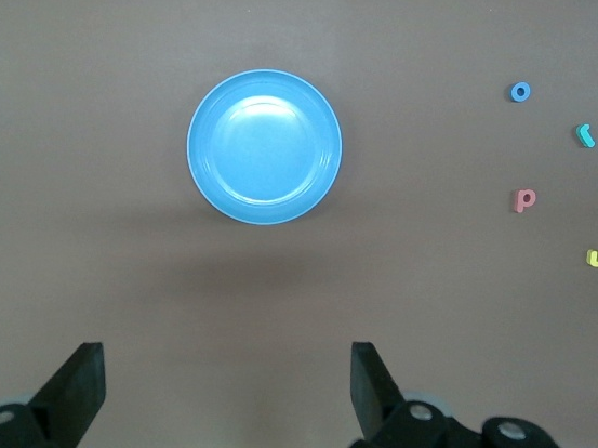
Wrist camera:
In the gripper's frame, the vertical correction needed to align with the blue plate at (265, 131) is 10.8 centimeters up.
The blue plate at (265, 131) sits 41.2 centimeters from the gripper's fingertips.
